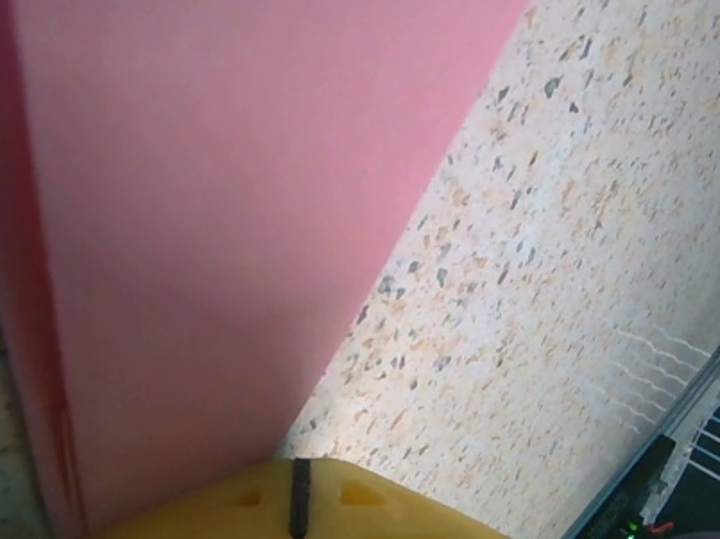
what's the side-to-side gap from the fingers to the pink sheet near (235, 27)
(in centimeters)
0.5 centimeters to the left
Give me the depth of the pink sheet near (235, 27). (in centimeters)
5.3 centimeters
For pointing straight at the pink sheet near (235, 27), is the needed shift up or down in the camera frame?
up
